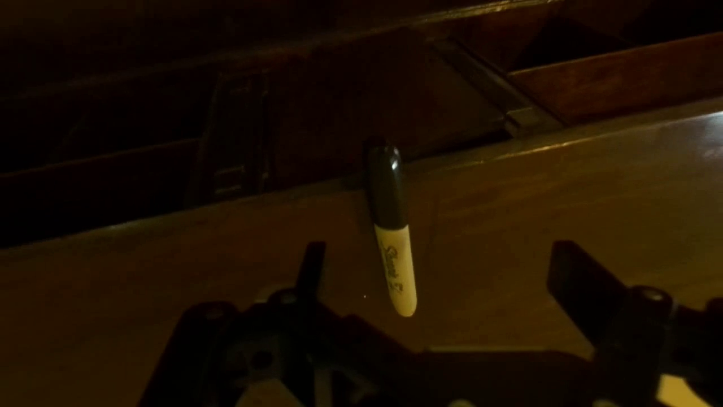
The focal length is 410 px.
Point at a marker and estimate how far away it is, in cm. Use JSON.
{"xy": [385, 196], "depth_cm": 18.5}
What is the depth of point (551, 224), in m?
0.268
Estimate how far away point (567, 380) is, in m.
0.086
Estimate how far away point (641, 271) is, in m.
0.315
